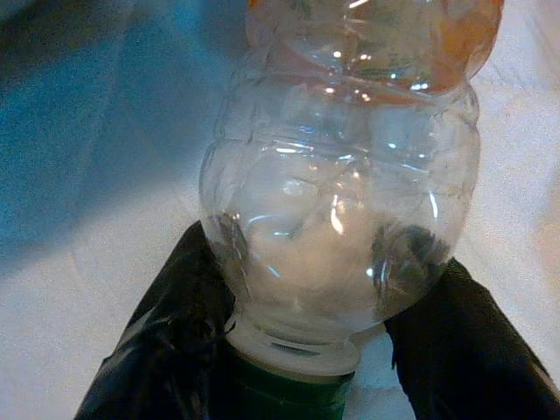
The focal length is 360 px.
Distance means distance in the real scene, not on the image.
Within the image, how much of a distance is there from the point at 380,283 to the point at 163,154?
0.064 meters

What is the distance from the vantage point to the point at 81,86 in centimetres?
9.5

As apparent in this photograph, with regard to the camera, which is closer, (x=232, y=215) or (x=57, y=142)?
(x=232, y=215)

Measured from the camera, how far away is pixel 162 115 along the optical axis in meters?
0.094

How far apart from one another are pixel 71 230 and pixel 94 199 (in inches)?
0.40

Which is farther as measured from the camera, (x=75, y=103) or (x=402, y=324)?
(x=75, y=103)

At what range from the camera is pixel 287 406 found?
6.6 centimetres

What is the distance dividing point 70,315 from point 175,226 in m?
0.035

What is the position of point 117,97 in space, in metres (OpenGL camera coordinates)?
(-0.043, 0.030, -0.095)

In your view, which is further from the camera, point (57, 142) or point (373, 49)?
point (57, 142)

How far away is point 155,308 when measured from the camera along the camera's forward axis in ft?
0.199

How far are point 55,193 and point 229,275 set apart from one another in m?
0.058

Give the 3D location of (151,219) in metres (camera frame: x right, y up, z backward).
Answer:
(-0.034, -0.003, -0.094)

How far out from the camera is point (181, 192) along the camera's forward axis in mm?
94

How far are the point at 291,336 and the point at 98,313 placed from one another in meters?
0.055

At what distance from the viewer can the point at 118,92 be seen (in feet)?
0.312

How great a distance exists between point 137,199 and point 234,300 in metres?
0.042

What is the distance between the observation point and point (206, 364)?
0.062 metres

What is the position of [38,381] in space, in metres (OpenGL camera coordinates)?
(-0.060, -0.043, -0.088)

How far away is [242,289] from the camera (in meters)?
0.069

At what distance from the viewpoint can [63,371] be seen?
0.291 feet
